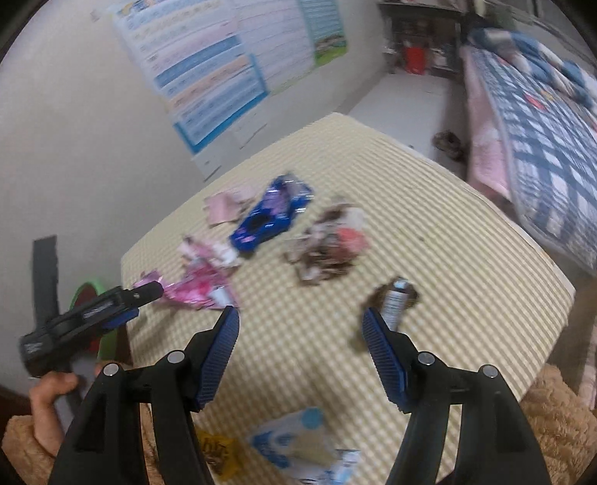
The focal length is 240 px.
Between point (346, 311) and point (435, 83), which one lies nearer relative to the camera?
point (346, 311)

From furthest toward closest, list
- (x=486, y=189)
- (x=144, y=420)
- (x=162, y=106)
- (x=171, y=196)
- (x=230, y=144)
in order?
1. (x=230, y=144)
2. (x=171, y=196)
3. (x=162, y=106)
4. (x=486, y=189)
5. (x=144, y=420)

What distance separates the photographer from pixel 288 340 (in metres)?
0.227

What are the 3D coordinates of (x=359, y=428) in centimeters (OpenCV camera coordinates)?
(5.5, 16.6, 16.0)

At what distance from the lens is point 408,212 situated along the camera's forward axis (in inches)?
10.76

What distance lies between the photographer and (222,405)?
0.656 ft

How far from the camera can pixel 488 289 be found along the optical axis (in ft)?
0.628

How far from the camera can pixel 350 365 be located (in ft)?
0.647

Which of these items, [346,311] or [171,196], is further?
[171,196]

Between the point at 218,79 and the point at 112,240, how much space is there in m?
0.582

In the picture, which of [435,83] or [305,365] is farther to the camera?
[435,83]

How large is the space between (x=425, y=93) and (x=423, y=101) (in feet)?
0.568

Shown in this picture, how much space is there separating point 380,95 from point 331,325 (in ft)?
5.613

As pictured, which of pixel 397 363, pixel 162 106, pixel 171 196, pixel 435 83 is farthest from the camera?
pixel 435 83

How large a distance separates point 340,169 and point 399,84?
1.760 metres

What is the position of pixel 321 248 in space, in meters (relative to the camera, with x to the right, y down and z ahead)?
(0.021, 0.006, 0.216)

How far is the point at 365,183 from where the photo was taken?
0.315 m

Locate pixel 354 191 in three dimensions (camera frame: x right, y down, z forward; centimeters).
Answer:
(7.6, -7.0, 31.4)

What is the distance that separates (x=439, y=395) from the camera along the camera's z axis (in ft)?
0.170

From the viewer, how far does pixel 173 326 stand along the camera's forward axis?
0.270 metres

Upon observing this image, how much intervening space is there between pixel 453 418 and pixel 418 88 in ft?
6.560

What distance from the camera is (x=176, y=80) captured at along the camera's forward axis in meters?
0.493

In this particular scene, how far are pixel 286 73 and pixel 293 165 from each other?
0.729 m
